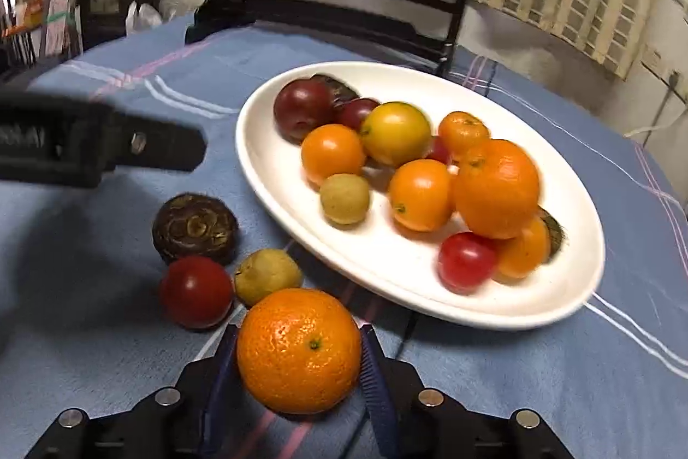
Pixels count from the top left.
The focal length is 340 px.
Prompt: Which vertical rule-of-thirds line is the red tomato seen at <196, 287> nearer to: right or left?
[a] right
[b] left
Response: [b]

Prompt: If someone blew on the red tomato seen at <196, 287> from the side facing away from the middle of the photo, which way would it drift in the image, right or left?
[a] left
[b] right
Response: [b]

